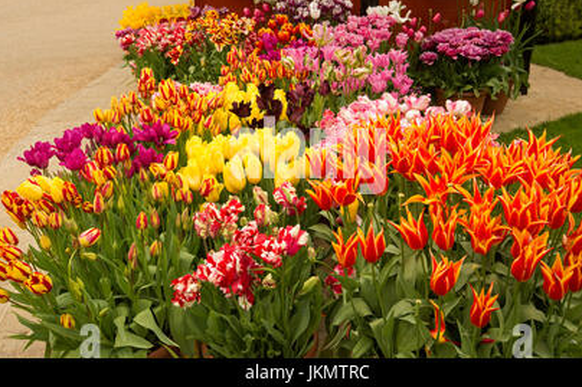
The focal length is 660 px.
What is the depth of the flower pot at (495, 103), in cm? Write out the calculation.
Opposite edges: (483, 103), (507, 103)
Actual size ~ 25.4 cm
Size in pixels = 507 - 483 = 24 px
Distance from the camera = focal length * actual size / size in pixels = 660 * 25.4 / 24 = 698.5 cm
